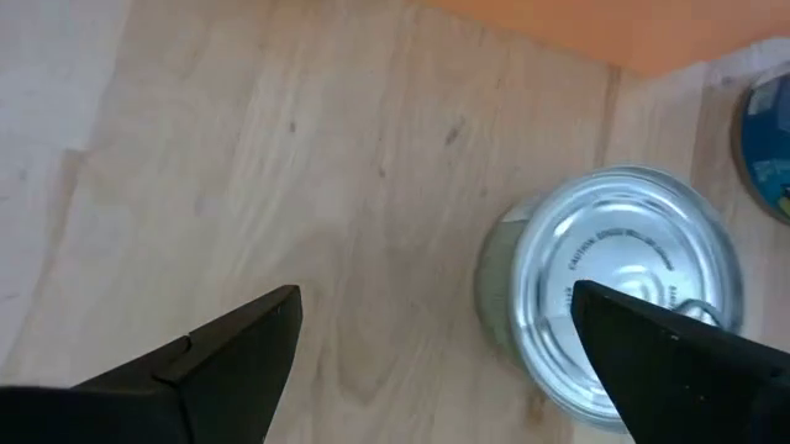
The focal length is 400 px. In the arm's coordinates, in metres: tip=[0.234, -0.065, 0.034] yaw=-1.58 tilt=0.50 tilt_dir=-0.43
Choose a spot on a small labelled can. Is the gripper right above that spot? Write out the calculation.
Small labelled can: at (760, 128)
Spot straight below the gripper: (402, 288)
Gap right in the picture ≈ 0.153 m
Gap up in the picture ≈ 0.066 m
Picture right, in the arm's axes = (cos(yaw), sin(yaw)) = (cos(-1.58), sin(-1.58)) = (-0.009, -1.000)
Picture up, in the arm's axes = (-sin(yaw), cos(yaw)) = (1.000, -0.009)
Move = gap right × picture right + gap up × picture up = 0.153 × (-0.009, -1.000) + 0.066 × (1.000, -0.009) = (0.065, -0.154) m
New position = tip + move = (0.234, -0.065) + (0.065, -0.154) = (0.299, -0.219) m
Length of the move = √(0.065² + (-0.154)²) = 0.167 m
Lined up (within 0.02 m)? 0.167 ≥ 0.02, so no
